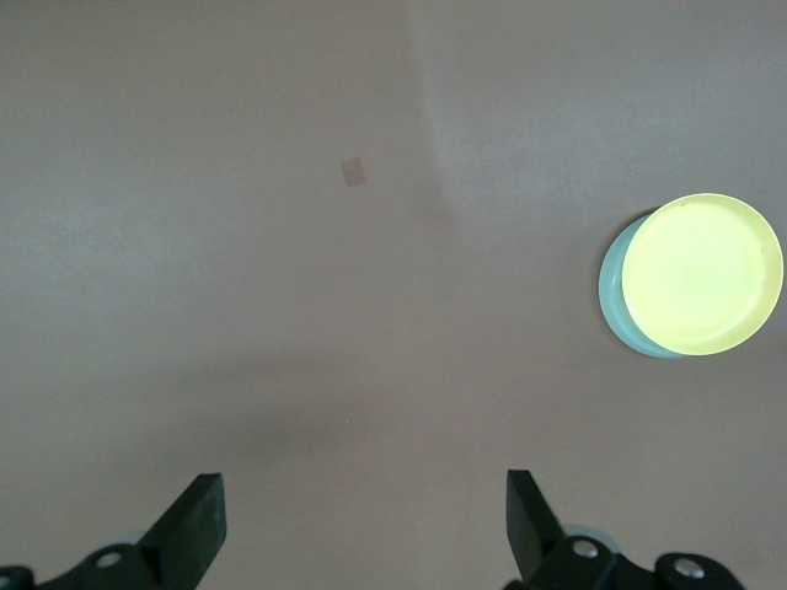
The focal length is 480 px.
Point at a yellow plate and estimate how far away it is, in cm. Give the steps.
Location: (702, 273)
Opposite edges: (666, 346), (739, 201)
Apparent size = √((739 - 666)² + (346 - 201)²) = 162 px
Real size ≈ 17.7 cm
Distance from the camera = focal length × real size / apparent size = 480 × 17.7 / 162 = 52.4 cm
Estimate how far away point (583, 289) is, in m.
0.577
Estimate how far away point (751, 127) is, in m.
0.552
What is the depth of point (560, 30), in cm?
54.1
